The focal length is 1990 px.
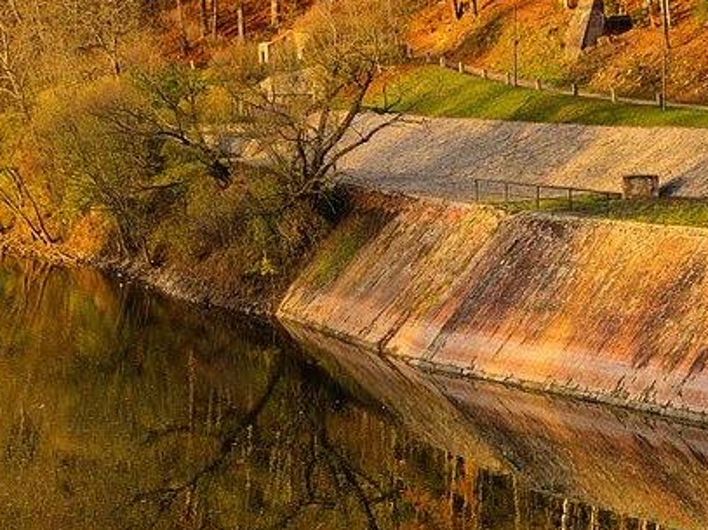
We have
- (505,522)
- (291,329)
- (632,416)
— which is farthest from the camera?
(291,329)

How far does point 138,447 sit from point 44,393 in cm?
745

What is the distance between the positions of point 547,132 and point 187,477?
29682 mm

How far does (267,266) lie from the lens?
70622mm

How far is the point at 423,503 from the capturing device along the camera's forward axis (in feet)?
147

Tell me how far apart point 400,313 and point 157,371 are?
7706 millimetres

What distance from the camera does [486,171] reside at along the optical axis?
72453 mm

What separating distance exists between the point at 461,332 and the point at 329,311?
898cm

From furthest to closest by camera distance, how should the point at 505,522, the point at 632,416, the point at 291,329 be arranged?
the point at 291,329 > the point at 632,416 > the point at 505,522

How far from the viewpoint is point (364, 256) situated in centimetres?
6718

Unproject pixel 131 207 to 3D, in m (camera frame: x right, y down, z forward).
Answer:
(-8.63, -2.21, 78.20)

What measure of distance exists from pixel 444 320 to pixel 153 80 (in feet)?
58.5

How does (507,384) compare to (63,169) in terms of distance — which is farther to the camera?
(63,169)

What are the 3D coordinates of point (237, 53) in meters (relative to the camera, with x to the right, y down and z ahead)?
(-4.18, -7.64, 72.67)

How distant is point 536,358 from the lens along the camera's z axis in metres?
54.6

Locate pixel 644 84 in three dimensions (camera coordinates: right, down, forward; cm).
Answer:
(1152, -718, 7888)

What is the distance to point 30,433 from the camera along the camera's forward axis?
5269cm

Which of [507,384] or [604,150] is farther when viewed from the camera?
[604,150]

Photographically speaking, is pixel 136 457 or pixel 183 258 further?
pixel 183 258

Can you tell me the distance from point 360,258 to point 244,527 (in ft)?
80.7

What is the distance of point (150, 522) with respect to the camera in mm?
44059

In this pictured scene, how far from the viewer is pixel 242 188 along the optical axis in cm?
7111

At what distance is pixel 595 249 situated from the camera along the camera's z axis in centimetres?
5631
